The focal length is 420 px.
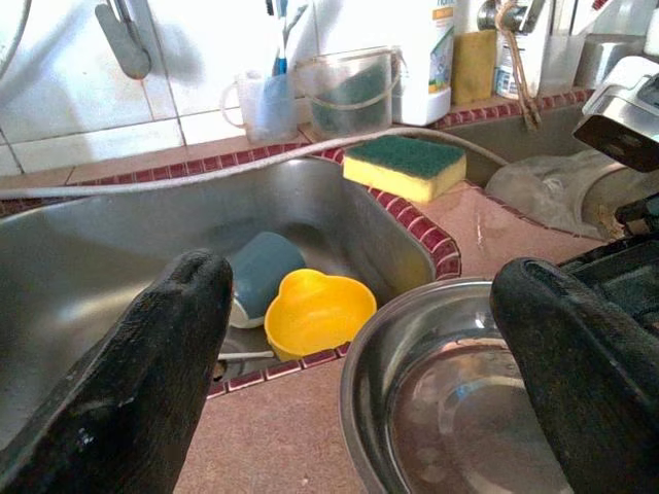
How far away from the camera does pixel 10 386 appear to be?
1.303 feet

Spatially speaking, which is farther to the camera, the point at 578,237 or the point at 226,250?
the point at 226,250

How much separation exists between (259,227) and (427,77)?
0.282 meters

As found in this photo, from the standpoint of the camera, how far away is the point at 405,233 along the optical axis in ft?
1.154

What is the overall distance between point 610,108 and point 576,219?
0.400m

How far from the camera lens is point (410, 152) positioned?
393 mm

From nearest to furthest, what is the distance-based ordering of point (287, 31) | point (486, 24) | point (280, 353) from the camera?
point (280, 353)
point (287, 31)
point (486, 24)

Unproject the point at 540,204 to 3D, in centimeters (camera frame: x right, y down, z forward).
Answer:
(27.4, -5.7, 53.9)

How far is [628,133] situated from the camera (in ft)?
0.572

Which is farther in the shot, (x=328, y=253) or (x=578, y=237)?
(x=328, y=253)

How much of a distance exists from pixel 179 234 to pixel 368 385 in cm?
38.3

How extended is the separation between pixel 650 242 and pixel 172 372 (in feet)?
0.677

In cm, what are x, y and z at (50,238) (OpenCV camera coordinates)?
(-31.0, -1.0, 45.2)

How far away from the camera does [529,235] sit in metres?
0.309

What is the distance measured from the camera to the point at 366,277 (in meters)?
0.459

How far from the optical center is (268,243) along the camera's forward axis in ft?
1.558

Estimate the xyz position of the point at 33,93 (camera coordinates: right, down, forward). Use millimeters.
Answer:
(-338, -175, 463)

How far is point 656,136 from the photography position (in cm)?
16.8

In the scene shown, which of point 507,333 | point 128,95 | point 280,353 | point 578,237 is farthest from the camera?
point 128,95

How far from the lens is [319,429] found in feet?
0.624

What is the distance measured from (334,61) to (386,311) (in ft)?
1.089

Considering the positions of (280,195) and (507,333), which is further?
(280,195)

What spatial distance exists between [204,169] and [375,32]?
29.9cm
